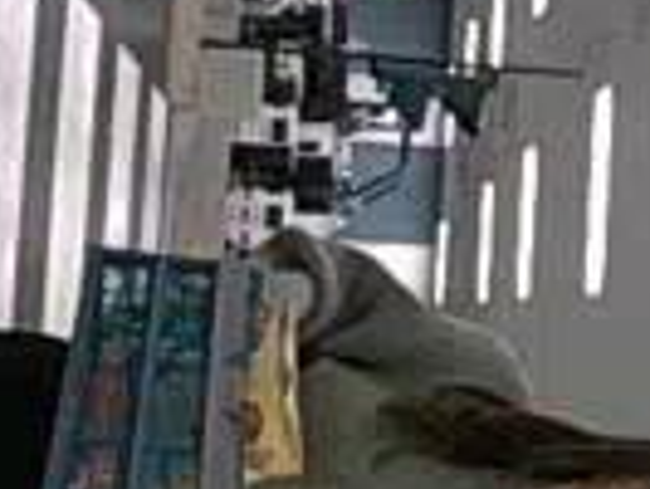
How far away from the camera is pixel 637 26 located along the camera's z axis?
604.2 cm

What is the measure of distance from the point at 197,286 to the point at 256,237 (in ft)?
27.531

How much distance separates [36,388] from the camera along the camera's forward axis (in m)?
1.121

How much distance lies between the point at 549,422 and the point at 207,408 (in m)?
0.455

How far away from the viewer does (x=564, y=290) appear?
24.468 feet

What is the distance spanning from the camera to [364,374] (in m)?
1.199

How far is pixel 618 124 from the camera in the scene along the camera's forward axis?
630.4 centimetres

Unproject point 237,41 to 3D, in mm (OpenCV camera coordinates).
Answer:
(-569, -1294, 6805)

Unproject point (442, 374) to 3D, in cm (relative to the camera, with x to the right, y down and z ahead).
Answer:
(13.1, 14.7, 119.7)

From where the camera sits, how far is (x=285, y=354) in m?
0.973

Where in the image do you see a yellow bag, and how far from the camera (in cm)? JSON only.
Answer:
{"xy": [276, 398], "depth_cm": 93.1}

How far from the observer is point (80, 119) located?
14.290ft

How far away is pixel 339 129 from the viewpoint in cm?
1055.1
